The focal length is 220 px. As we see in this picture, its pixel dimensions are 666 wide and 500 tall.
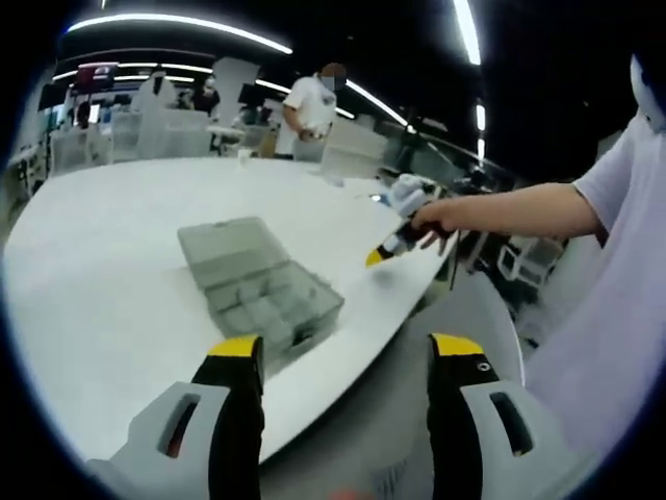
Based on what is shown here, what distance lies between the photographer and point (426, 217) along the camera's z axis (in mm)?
388

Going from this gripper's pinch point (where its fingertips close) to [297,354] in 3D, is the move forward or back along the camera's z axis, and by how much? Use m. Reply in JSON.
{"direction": "forward", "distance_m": 0.131}

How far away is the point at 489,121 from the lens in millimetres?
3270

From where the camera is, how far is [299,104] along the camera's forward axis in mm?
1340

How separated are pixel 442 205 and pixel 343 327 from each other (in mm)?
270

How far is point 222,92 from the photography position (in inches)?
148.35

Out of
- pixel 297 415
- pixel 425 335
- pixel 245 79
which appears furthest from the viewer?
pixel 245 79

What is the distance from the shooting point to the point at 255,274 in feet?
1.001

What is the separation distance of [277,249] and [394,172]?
1.928 meters

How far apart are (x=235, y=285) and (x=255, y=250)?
3.32 inches

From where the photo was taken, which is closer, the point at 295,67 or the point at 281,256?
the point at 281,256

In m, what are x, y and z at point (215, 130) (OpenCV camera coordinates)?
(-1.797, -1.598, 2.515)

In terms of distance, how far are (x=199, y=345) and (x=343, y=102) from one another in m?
5.490

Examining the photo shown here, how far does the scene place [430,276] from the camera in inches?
22.38

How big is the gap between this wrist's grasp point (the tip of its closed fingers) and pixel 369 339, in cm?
22.1

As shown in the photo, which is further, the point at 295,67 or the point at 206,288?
the point at 295,67

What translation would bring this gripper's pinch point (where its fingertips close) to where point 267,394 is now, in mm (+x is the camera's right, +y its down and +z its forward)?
(-78, 117, 68)

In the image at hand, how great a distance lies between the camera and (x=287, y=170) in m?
1.178

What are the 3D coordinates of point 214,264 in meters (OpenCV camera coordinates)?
(-0.183, 0.032, 0.284)

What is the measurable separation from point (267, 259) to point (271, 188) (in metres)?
0.547

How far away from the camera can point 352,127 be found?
1246 mm

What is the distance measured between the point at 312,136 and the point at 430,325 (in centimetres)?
148.9

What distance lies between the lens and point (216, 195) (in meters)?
0.599

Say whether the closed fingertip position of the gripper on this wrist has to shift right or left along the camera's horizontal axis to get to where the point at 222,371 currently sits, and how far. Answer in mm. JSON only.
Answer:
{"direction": "left", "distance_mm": 44}

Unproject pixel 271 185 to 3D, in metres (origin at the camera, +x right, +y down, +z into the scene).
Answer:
(-0.282, -0.227, 0.843)

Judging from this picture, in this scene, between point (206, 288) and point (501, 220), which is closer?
point (206, 288)

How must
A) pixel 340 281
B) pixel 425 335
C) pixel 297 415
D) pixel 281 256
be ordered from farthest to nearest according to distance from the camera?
pixel 340 281 → pixel 281 256 → pixel 425 335 → pixel 297 415
